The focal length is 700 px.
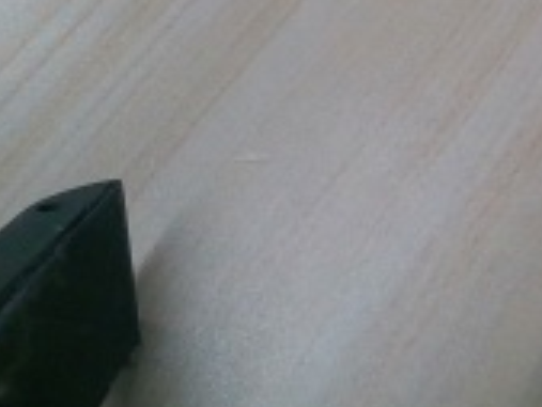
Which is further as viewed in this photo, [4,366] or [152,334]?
[152,334]

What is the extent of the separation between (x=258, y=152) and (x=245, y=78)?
16mm

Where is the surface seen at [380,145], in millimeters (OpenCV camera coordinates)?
(19, -10, 116)

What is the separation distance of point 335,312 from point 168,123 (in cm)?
4.4

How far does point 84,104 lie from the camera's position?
12.5 cm

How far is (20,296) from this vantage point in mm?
69

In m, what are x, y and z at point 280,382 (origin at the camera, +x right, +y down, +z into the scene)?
(0.002, 0.026, 0.101)

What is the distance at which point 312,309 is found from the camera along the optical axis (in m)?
0.105

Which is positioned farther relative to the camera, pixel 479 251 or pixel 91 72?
pixel 91 72

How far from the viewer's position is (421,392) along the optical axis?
0.324ft

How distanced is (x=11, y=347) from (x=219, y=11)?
8.2 centimetres

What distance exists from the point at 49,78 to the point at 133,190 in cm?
2.9

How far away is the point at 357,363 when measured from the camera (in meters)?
0.101

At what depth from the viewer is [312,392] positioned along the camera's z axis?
0.100 m

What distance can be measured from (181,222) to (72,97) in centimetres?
3.2

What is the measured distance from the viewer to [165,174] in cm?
11.7

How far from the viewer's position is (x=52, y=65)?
129 millimetres

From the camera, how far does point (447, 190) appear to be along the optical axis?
4.40 inches

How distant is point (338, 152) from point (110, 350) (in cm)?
4.9

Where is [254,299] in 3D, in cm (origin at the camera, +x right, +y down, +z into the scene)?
(-0.2, 1.4, 10.7)

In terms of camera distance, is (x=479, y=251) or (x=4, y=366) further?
(x=479, y=251)

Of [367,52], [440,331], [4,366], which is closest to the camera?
[4,366]

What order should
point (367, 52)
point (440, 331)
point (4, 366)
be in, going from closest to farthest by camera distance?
1. point (4, 366)
2. point (440, 331)
3. point (367, 52)
